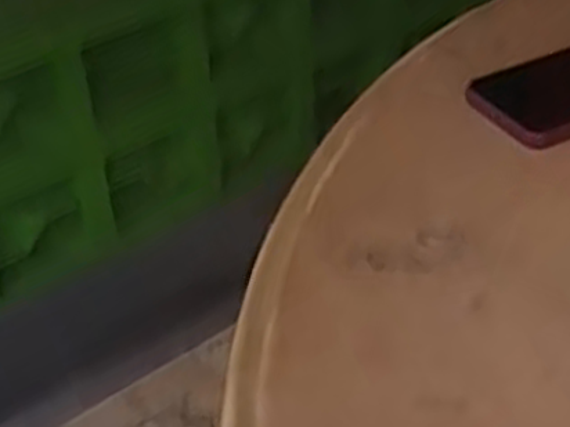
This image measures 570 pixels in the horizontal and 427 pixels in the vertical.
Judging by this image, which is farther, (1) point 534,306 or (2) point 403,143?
(2) point 403,143

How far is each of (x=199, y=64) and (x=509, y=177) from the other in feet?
3.717

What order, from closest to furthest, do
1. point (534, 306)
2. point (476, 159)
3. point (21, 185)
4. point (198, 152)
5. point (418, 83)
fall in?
point (534, 306)
point (476, 159)
point (418, 83)
point (21, 185)
point (198, 152)

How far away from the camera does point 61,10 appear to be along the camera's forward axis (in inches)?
59.18

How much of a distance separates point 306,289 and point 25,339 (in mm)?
1182

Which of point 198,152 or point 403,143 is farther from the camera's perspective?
point 198,152

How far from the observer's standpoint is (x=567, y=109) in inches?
25.70

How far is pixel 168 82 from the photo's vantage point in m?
1.650

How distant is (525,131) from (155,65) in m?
1.060

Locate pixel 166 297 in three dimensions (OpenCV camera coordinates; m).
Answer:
(-0.197, 0.142, 1.748)

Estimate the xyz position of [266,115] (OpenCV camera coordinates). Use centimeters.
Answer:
(-3.2, -16.9, 179.9)

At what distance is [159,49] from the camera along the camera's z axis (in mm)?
1627

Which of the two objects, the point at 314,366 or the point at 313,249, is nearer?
the point at 314,366

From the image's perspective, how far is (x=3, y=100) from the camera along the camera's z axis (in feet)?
4.723

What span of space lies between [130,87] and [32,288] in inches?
13.45

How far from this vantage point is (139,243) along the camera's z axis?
1.706 meters

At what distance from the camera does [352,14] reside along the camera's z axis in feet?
6.138

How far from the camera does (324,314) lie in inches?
20.26

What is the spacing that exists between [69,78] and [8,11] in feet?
0.390

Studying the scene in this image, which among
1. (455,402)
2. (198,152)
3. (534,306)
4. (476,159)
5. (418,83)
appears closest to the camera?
(455,402)

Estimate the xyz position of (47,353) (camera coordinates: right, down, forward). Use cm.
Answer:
(-37.2, 22.0, 165.3)

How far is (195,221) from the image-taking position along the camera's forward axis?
1757 mm

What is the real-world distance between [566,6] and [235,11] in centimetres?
101.2
